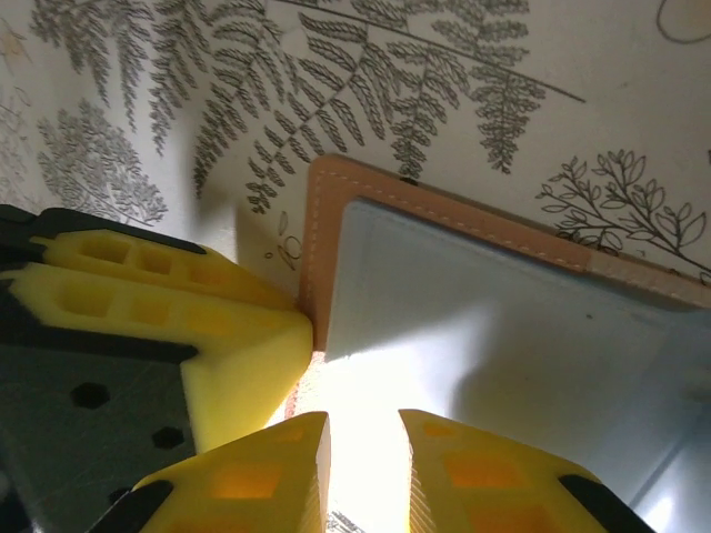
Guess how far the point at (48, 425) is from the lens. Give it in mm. Around 75 millimeters.
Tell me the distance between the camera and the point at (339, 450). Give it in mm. Its depth is about 132 millimeters.
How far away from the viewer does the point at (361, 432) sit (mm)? The camera is 122 millimeters from the point at (361, 432).
